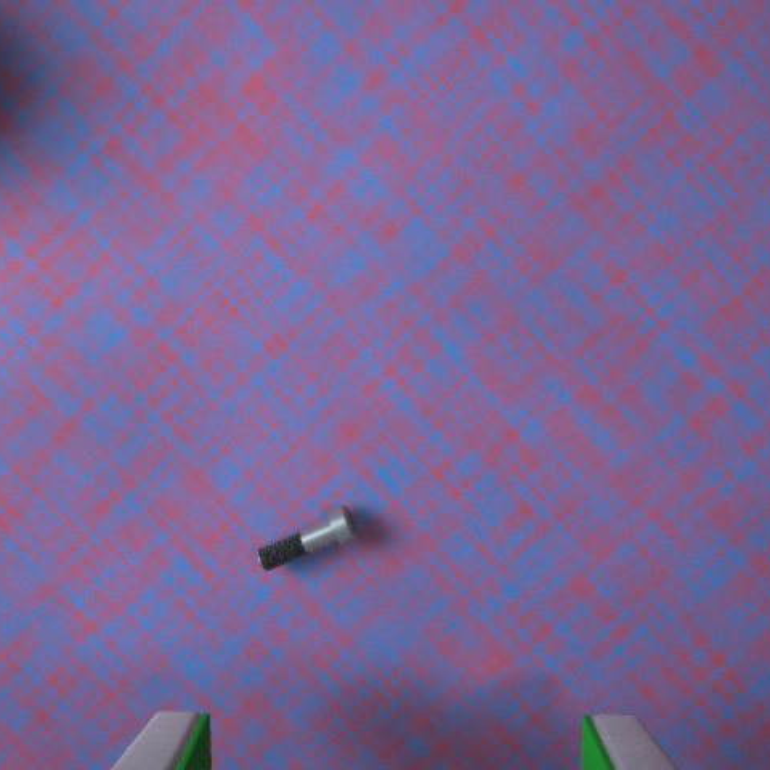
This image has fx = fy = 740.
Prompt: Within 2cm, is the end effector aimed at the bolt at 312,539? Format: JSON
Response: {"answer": false}

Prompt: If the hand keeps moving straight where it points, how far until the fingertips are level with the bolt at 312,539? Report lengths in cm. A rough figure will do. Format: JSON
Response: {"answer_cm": 2}

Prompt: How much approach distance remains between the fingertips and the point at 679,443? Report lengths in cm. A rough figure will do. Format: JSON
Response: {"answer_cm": 3}

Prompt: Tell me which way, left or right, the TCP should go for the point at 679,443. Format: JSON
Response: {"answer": "right"}

